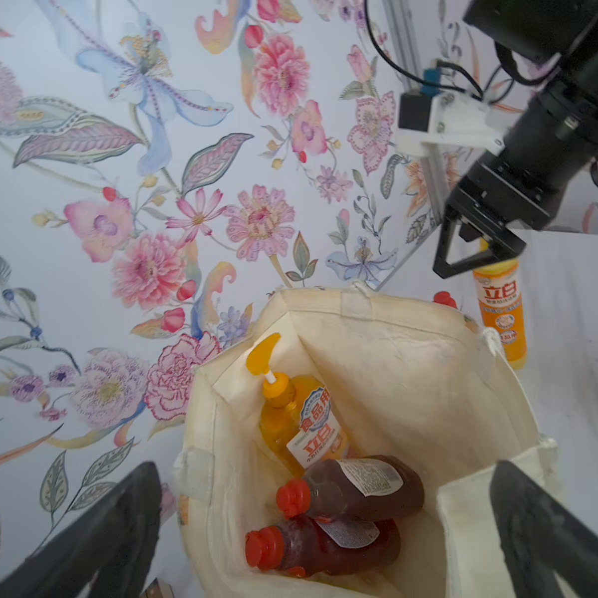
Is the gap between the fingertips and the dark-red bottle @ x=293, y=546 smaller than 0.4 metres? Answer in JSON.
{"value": true}
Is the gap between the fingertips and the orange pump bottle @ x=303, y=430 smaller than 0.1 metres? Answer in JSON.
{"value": false}
